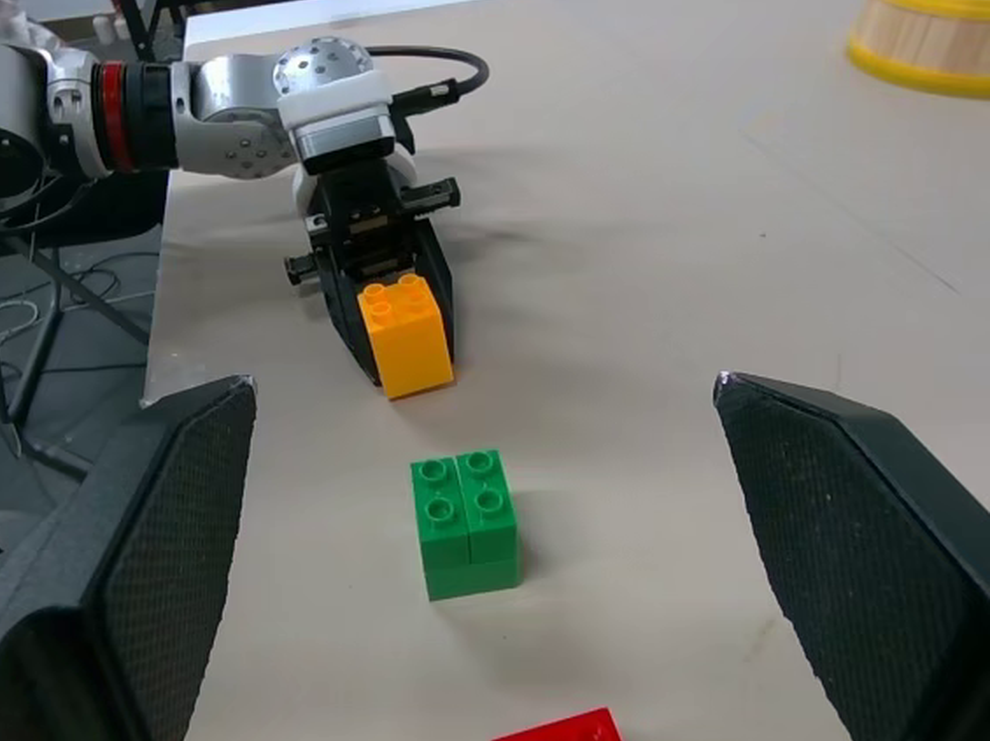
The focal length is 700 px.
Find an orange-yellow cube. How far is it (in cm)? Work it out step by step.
Position in the image: (403, 324)
Opposite edges: (392, 283), (423, 389)
Size in pixels = √((423 - 392)² + (389 - 283)²) = 110 px
Physical size ≈ 4.8 cm
Depth = focal length × physical size / size in pixels = 700 × 4.8 / 110 = 30.5 cm
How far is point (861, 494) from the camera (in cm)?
7.0
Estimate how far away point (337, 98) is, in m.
0.299
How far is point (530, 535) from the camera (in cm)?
25.0
